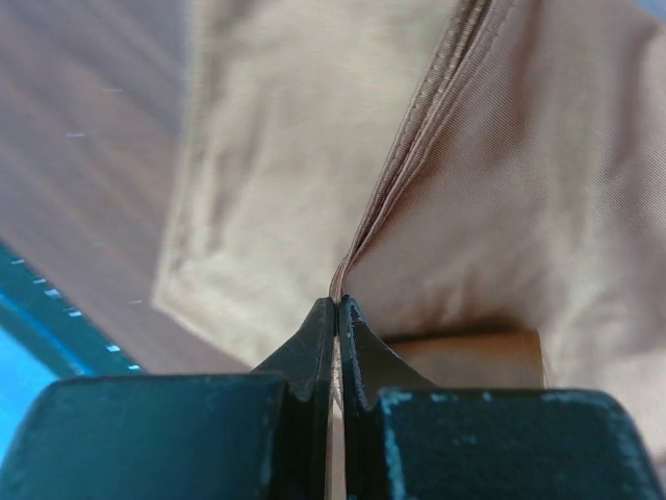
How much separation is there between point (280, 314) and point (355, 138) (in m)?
0.118

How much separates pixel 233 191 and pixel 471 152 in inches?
4.74

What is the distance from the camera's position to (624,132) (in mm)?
143

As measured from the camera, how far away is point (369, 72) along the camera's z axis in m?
0.163

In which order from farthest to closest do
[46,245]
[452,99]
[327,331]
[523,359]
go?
[46,245] > [523,359] > [452,99] > [327,331]

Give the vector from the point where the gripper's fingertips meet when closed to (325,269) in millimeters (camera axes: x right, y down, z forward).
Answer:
(-7, -11, 69)

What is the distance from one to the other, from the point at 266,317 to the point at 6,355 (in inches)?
13.85

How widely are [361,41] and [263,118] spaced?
0.056m

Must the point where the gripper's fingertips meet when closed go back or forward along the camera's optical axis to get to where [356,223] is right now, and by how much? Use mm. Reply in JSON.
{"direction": "forward", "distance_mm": 49}

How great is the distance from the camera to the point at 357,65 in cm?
16.3

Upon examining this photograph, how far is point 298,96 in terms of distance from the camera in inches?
6.98

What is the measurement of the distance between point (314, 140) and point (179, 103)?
0.245 ft

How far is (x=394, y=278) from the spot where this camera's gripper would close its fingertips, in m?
0.063

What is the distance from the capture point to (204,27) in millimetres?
178

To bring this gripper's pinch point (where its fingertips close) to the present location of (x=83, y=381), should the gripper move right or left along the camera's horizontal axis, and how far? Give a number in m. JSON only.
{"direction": "left", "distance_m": 0.020}

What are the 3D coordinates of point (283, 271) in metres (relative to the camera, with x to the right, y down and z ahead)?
(-0.032, 0.008, 0.228)

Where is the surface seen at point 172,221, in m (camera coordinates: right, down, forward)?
(-0.101, -0.021, 0.245)

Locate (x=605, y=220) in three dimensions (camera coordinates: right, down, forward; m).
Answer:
(0.104, -0.014, 0.160)

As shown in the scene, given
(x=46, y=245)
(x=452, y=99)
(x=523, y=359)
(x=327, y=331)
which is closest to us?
(x=327, y=331)

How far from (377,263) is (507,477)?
0.176m

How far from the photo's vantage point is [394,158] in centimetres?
17.6

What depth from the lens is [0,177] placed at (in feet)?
0.936

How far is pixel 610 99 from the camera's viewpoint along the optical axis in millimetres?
140

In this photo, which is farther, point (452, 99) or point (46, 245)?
point (46, 245)

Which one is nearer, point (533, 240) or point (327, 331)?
point (327, 331)

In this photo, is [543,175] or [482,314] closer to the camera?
[543,175]

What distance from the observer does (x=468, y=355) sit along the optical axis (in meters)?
0.204
